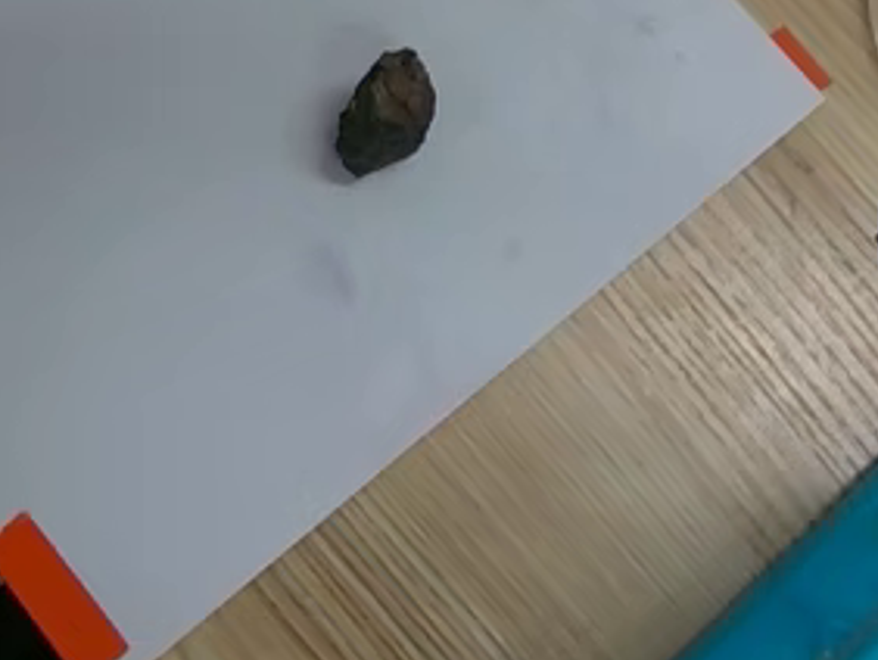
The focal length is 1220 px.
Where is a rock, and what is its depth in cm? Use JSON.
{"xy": [387, 116], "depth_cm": 26.6}
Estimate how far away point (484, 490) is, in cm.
26.4
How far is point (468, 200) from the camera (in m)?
0.284
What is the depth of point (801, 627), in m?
0.256
